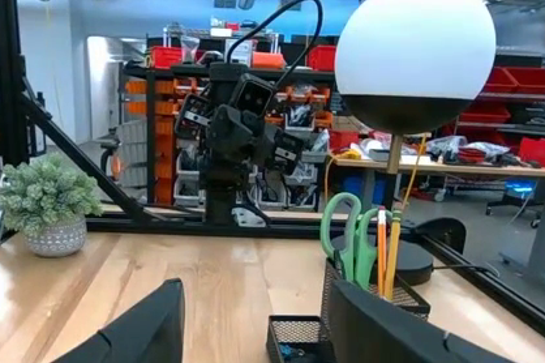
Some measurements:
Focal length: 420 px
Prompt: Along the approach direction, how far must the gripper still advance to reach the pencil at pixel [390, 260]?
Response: 9.6 inches

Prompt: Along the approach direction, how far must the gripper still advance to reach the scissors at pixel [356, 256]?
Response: 10.6 inches

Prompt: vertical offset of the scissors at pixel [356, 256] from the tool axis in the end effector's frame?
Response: down 4.5 inches

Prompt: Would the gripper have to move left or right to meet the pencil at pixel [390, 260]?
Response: right

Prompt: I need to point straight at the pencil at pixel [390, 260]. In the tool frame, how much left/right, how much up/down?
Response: right 5.7 inches / down 4.2 inches

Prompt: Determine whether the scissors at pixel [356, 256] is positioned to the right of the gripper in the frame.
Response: yes

